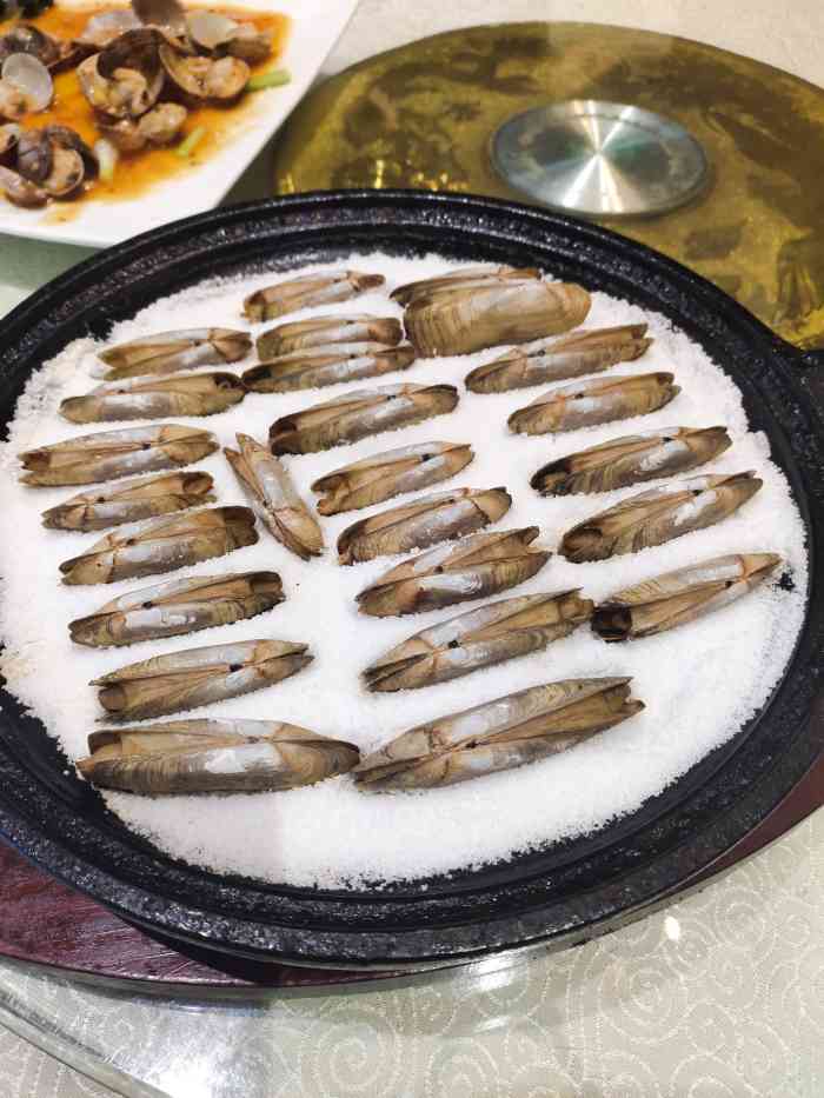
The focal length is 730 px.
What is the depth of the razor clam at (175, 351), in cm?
26.9
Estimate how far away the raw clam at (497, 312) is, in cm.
27.7
